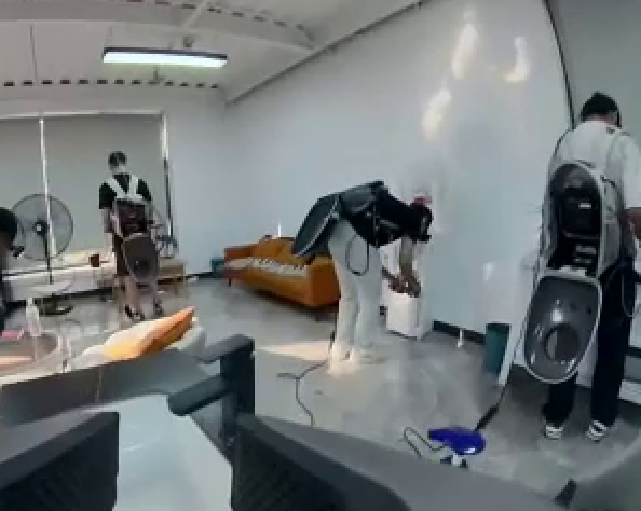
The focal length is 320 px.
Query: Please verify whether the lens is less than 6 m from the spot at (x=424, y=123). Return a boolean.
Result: True
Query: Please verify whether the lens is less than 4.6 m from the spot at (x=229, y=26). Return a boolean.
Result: True
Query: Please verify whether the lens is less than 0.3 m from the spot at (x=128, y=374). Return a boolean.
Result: False
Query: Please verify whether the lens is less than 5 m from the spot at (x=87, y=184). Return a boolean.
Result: True
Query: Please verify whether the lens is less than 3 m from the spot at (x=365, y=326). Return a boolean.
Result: True
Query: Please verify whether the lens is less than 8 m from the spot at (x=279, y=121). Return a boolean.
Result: True
